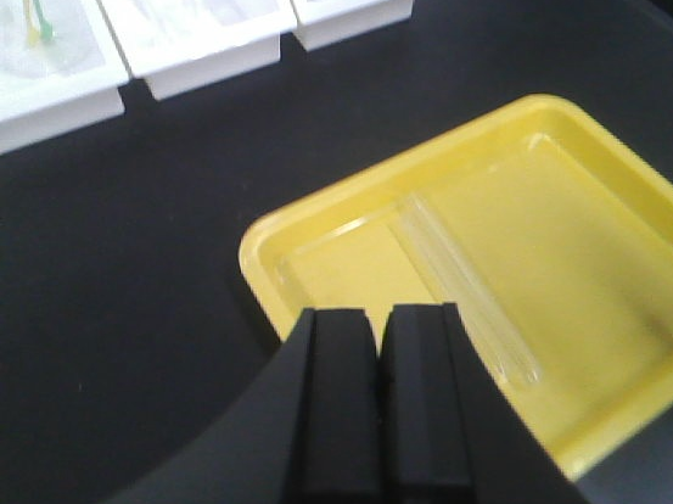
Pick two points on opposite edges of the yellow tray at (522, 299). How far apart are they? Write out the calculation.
Real size ~ 26.6 cm
Opposite edges: (367, 169), (657, 412)
Apparent size = sqrt((657 - 367)**2 + (412 - 169)**2) = 378 px
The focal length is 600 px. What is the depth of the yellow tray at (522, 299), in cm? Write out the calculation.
Depth = focal length * real size / apparent size = 600 * 26.6 / 378 = 42.2 cm
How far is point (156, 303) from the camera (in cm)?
44.7
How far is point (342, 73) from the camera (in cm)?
60.9
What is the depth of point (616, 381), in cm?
42.2
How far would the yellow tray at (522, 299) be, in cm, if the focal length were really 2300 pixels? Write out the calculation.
Depth = focal length * real size / apparent size = 2300 * 26.6 / 378 = 161.9 cm
